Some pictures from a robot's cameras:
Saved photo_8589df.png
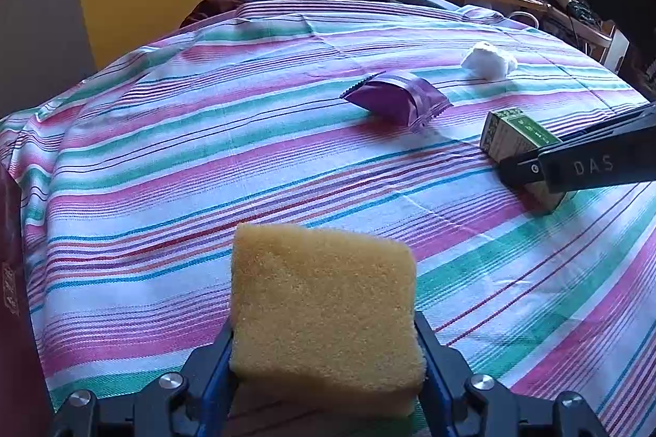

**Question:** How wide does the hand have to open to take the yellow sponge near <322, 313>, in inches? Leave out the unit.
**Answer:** 2.2

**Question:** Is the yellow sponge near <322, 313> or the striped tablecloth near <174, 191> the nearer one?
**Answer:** yellow sponge

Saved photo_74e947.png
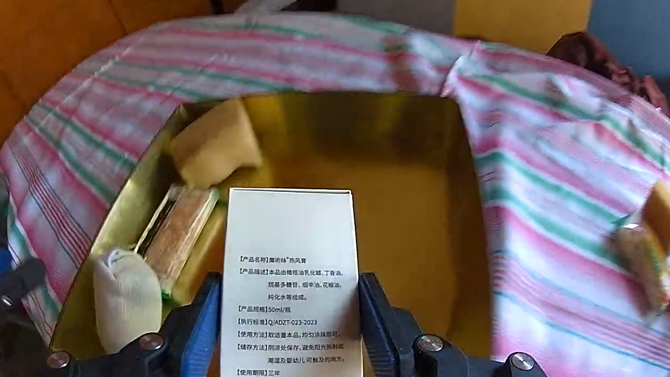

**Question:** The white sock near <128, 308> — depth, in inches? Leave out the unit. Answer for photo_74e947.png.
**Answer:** 6.9

